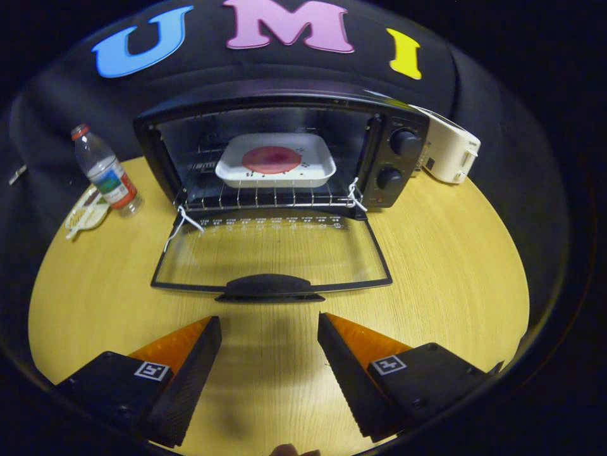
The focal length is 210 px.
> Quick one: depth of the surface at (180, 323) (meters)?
about 0.179 meters
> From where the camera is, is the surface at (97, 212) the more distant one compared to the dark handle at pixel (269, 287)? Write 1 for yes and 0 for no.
1
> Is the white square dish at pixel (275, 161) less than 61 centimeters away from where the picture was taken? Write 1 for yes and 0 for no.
1
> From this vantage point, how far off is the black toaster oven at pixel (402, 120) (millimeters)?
about 181 millimeters
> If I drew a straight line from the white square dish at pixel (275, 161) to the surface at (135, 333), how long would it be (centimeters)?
about 31.7 centimeters
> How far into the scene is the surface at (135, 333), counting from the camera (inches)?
about 6.1 inches
